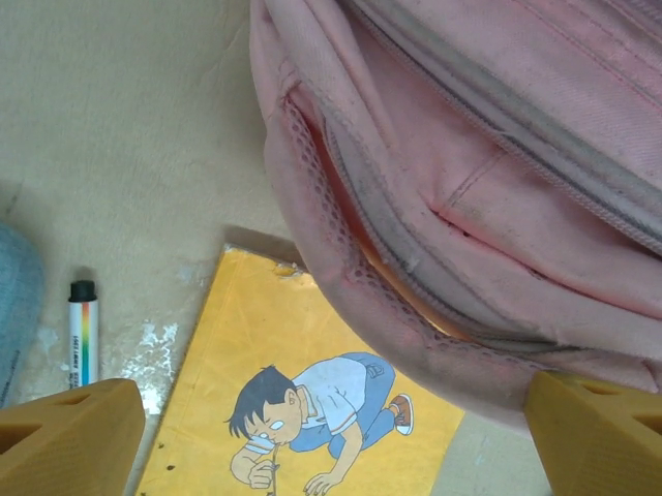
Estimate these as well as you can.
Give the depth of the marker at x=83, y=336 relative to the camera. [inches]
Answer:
6.7 in
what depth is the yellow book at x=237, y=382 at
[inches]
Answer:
7.2 in
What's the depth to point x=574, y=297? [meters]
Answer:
0.088 m
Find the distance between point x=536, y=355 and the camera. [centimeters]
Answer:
9.2 cm
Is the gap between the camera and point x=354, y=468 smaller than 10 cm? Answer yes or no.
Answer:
no
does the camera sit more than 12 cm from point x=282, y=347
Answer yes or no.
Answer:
yes
